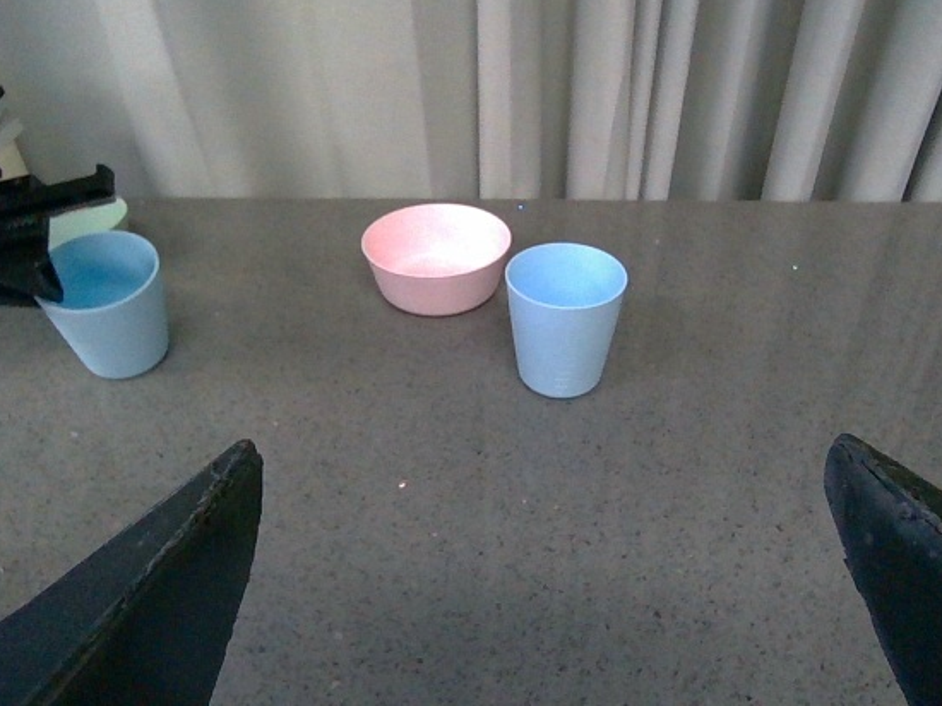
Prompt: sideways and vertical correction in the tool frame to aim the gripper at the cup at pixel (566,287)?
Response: 0.047 meters to the right, then 0.159 meters down

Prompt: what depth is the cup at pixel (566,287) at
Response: 0.476 meters

